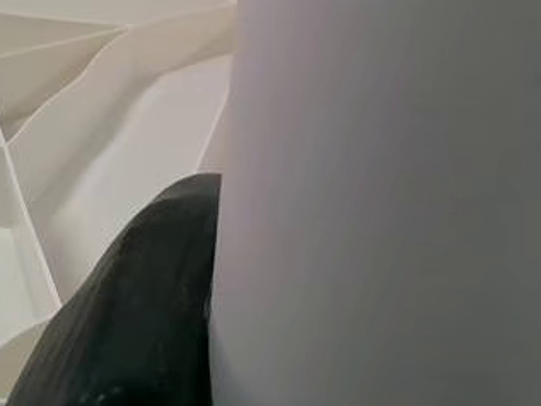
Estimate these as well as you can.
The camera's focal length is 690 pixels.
1. How far is the spot at pixel 52,52 from me, looking through this camera in cm?
31.4
2. What is the distance between the camera and the spot at pixel 176,265 in cm?
6.5
3. i need the depth for the spot at pixel 147,297
(in cm)
6.3
4. What's the range from the camera to the spot at pixel 154,265 in cm?
6.5
5. please estimate depth for the spot at pixel 246,244
(in cm)
5.6
